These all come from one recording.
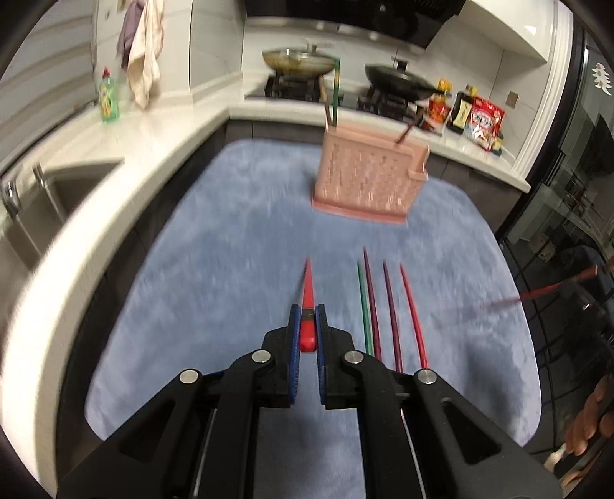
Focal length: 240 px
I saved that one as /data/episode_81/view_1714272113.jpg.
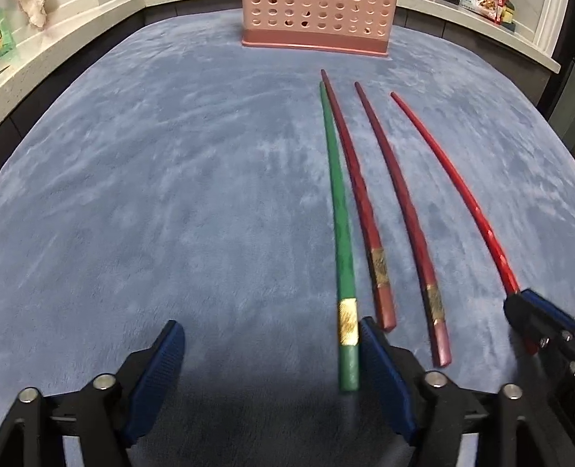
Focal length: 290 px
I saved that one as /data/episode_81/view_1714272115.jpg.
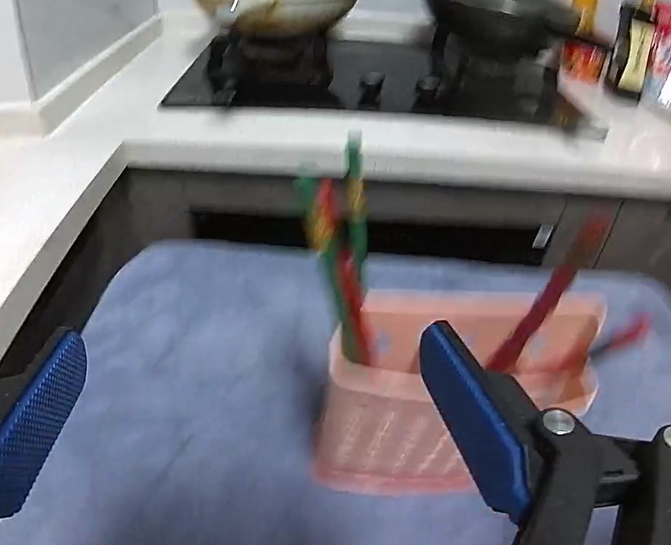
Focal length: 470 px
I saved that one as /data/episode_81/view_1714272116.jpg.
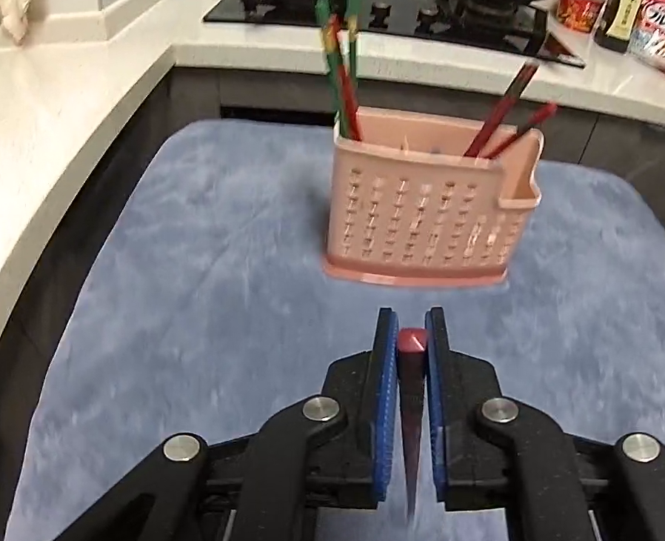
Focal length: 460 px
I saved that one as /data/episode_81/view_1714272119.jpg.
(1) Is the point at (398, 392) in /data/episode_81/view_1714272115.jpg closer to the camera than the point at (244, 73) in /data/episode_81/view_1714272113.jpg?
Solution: Yes
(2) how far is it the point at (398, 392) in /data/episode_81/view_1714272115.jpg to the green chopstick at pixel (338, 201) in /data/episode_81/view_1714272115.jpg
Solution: 106mm
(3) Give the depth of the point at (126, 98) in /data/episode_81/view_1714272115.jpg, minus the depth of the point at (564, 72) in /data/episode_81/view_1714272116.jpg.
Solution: -736mm
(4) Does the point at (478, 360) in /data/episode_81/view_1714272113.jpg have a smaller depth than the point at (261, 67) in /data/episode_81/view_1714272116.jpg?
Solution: Yes
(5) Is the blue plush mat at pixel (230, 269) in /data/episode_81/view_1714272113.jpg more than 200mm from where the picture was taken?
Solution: Yes
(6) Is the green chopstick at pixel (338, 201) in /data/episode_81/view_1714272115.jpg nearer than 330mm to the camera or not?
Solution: Yes
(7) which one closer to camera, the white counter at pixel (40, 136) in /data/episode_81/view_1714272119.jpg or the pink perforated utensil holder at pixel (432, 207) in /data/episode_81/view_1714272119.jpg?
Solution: The pink perforated utensil holder
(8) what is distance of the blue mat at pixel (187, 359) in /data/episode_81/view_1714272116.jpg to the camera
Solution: 405mm
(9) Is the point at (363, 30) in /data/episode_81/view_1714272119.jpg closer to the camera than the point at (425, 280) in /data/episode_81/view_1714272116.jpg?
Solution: No
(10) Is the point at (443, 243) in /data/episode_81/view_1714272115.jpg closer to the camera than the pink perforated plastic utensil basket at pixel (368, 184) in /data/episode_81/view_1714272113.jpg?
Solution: Yes
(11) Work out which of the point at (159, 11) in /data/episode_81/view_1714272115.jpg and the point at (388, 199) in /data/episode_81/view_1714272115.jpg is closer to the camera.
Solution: The point at (388, 199) in /data/episode_81/view_1714272115.jpg
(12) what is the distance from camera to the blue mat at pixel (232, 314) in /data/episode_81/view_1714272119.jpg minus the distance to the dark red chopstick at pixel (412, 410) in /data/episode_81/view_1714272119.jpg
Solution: 273mm
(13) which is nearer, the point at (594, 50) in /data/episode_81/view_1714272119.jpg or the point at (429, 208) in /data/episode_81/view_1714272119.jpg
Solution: The point at (429, 208) in /data/episode_81/view_1714272119.jpg
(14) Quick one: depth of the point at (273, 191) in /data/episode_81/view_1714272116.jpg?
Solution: 652mm
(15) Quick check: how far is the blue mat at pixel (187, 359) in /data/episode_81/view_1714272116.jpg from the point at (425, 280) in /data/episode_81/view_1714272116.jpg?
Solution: 265mm
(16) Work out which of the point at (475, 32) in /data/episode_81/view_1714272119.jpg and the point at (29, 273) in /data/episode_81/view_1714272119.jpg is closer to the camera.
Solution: The point at (29, 273) in /data/episode_81/view_1714272119.jpg
